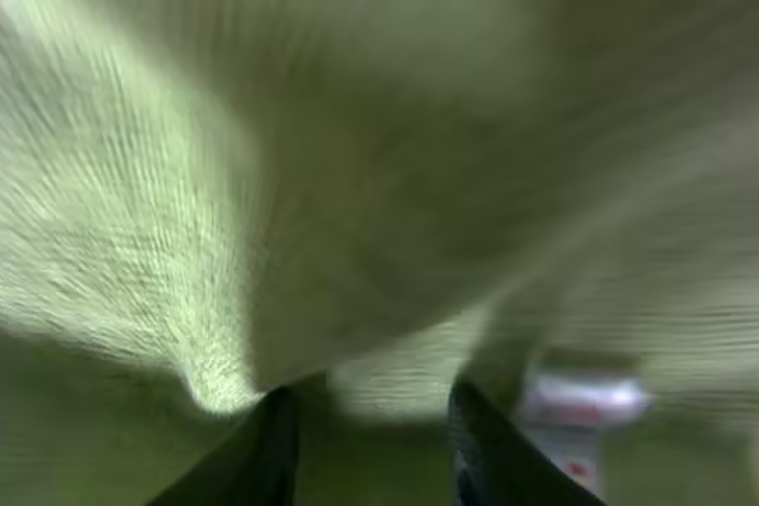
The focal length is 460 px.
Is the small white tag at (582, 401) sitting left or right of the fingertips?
Right.
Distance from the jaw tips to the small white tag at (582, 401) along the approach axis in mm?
8 millimeters.
